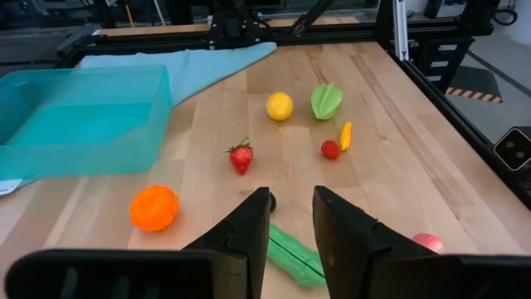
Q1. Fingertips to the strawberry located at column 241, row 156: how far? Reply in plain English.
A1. Distance from the claw tips to the strawberry located at column 241, row 156 is estimated at 9.6 in.

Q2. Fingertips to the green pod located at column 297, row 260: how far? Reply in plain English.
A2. Distance from the claw tips to the green pod located at column 297, row 260 is estimated at 6.4 in.

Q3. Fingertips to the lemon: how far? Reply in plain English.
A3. Distance from the claw tips to the lemon is estimated at 12.6 in.

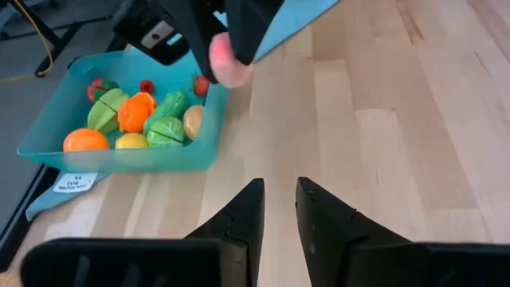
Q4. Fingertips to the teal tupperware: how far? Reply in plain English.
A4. Distance from the claw tips to the teal tupperware is estimated at 16.2 in.

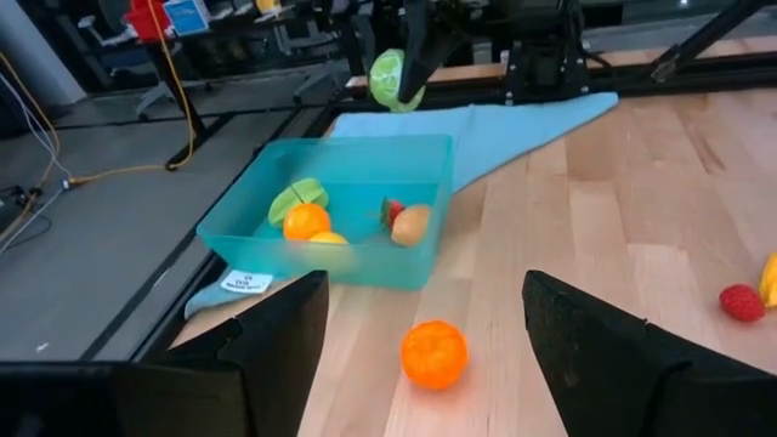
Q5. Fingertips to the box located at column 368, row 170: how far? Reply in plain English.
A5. Distance from the claw tips to the box located at column 368, row 170 is estimated at 16.5 in.

